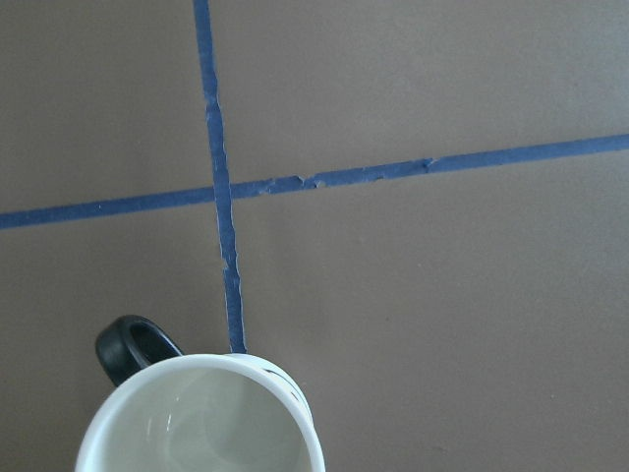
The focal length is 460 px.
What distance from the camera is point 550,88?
299 mm

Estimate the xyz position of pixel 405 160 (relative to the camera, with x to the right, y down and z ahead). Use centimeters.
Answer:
(5.7, -4.9, 28.8)

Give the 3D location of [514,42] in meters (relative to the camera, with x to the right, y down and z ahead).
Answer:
(0.133, -0.130, 0.304)

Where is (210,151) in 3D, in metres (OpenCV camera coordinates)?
(-0.065, -0.054, 0.287)

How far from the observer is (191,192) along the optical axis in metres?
0.282

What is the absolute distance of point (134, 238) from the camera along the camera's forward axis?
0.277 meters

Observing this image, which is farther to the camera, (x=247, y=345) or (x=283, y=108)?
(x=283, y=108)

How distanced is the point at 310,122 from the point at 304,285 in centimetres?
10.4

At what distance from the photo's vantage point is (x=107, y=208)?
0.279 m

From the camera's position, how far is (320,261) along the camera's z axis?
10.88 inches

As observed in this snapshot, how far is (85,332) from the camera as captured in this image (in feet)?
0.876

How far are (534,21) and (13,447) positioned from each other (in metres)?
0.417

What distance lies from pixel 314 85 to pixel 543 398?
23.6 centimetres

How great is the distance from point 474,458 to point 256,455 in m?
0.123

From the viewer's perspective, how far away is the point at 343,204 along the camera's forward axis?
28.3cm

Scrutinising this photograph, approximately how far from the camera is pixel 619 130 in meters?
0.294

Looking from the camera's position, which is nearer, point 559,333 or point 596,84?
point 559,333

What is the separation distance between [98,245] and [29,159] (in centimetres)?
7.2

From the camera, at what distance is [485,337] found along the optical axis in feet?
0.885

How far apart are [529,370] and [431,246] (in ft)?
0.298
